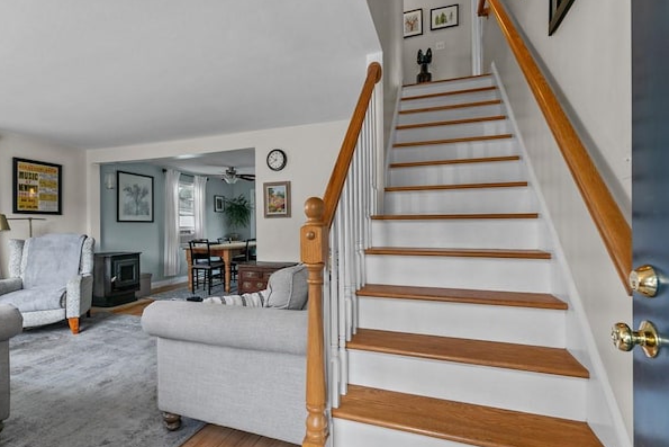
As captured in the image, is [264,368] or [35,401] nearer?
[264,368]

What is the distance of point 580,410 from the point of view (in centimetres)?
125

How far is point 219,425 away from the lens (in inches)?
73.4

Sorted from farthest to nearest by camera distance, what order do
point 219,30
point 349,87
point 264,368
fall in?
point 349,87 → point 219,30 → point 264,368

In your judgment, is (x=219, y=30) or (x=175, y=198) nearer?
(x=219, y=30)

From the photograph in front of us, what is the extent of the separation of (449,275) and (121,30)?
7.82ft

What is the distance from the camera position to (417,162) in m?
2.68

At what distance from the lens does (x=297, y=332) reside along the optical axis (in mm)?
1586

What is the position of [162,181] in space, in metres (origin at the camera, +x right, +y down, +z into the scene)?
(-3.27, -0.79, 6.56)

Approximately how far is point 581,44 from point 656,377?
1261mm

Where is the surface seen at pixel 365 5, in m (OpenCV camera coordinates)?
(0.17, -1.22, 1.95)

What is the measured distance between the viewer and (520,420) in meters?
1.27

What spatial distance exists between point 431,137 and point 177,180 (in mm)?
5338

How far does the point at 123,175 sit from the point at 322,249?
227 inches

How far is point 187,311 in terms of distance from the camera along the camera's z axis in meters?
1.81

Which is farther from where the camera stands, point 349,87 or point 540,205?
point 349,87

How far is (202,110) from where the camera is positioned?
12.0 feet

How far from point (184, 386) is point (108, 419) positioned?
61 cm

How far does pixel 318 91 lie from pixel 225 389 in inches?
102

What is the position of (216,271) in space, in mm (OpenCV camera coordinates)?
(-2653, 1088, 7770)

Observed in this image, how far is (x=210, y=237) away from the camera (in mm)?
7929

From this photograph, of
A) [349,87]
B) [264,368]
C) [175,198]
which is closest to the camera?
[264,368]

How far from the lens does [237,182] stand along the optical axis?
881 cm
